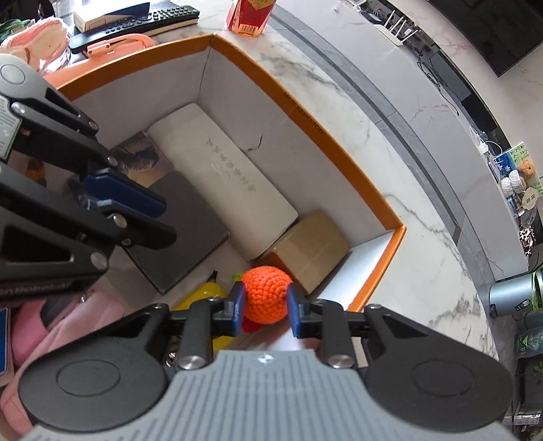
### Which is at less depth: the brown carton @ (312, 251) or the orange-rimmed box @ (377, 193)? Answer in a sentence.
Looking at the brown carton @ (312, 251) and the orange-rimmed box @ (377, 193), the camera sits closer to the orange-rimmed box.

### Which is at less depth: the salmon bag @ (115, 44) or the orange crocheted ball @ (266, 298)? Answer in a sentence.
Looking at the salmon bag @ (115, 44) and the orange crocheted ball @ (266, 298), the camera sits closer to the orange crocheted ball.

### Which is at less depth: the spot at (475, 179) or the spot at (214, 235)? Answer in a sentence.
Looking at the spot at (475, 179) and the spot at (214, 235), the camera sits closer to the spot at (214, 235).

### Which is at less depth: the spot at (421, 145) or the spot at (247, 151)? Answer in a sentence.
Looking at the spot at (421, 145) and the spot at (247, 151), the camera sits closer to the spot at (247, 151).

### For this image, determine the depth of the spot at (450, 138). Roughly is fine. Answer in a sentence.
Measured from the camera, the spot at (450, 138) is 114 cm away.

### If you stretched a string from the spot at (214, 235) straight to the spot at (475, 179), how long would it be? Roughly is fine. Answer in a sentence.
The actual distance between the spot at (214, 235) and the spot at (475, 179) is close to 162 cm.

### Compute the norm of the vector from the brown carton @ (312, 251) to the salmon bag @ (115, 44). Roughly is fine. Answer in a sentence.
Going straight from the brown carton @ (312, 251) to the salmon bag @ (115, 44) covers 34 cm.

